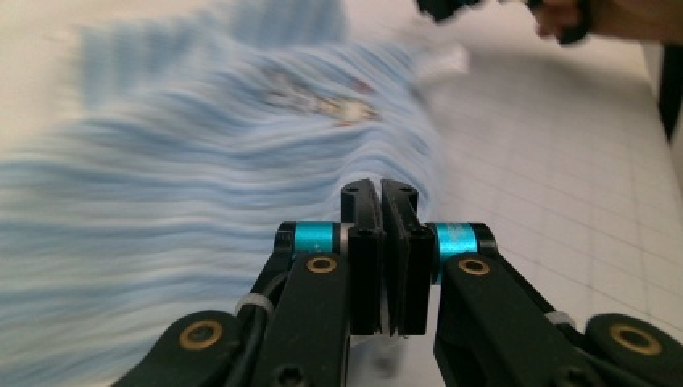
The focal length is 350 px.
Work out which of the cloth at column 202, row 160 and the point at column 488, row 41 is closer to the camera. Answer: I'd say the cloth at column 202, row 160.
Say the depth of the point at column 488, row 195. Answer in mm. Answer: It's about 198 millimeters away.
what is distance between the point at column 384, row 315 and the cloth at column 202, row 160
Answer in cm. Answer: Roughly 13.3 centimeters.
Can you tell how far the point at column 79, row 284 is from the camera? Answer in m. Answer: It's 0.114 meters away.
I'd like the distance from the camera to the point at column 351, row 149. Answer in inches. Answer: Estimated at 7.8 inches.
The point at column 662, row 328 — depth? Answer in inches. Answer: Around 6.0 inches.
